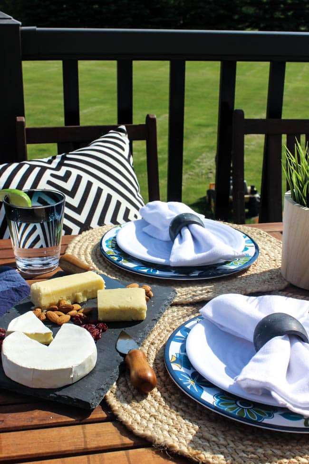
Okay, and how long is the yellow cheese block at (66, 289)? A rough figure will do. Reply in plain English.
=> The longest visible dimension of the yellow cheese block at (66, 289) is 0.1 meters.
Okay, and how long is the round jute placemat at (195, 289)? A rough figure will do. Reply in plain English.
=> The longest visible dimension of the round jute placemat at (195, 289) is 0.4 meters.
If I set the drinking glass beside the blue floral melamine plate at (174, 271), which one is bigger? Reply in plain English.
=> Comparing the drinking glass with the blue floral melamine plate at (174, 271) by longest dimension, the larger is the blue floral melamine plate.
hey which is further back, the cheese knife at (136, 363) or the white cloth napkin at (188, 236)
Reply in plain English.
=> Of the cheese knife at (136, 363) and the white cloth napkin at (188, 236), the one farther from the camera is the white cloth napkin.
